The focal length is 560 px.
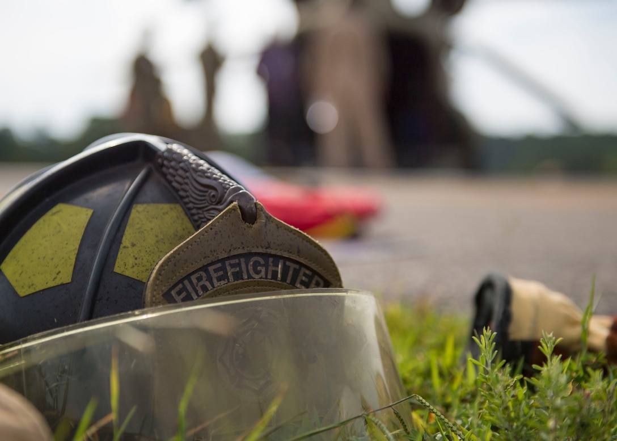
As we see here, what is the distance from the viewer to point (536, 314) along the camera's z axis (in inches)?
53.0

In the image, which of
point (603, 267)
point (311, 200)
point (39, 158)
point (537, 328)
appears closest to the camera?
point (537, 328)

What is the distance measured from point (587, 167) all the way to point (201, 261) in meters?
19.4

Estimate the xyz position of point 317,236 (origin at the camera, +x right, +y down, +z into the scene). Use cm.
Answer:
(8, 13, 466)

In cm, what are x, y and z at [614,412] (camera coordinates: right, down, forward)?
(42, 27, 77)

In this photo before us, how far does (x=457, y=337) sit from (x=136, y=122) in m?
11.6

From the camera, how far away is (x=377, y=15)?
16.0 meters

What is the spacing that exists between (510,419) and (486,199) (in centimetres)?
812

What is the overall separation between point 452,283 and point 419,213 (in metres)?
4.16

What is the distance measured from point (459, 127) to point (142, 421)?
16.7 meters

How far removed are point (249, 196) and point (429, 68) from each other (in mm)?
16752

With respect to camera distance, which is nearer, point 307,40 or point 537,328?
point 537,328

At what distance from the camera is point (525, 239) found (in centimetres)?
491

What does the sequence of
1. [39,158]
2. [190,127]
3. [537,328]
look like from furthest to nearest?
[39,158], [190,127], [537,328]

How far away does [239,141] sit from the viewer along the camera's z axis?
23.0 m

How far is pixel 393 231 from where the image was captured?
5711mm

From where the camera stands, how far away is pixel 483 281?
1459 millimetres

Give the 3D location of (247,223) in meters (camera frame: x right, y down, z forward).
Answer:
(-0.10, 0.01, 0.87)

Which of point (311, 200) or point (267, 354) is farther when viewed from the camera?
point (311, 200)

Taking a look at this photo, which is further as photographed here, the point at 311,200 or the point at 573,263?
the point at 311,200

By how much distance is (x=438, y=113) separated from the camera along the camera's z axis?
54.1 feet

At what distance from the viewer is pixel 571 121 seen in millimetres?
17484

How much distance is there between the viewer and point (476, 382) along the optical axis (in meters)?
1.19
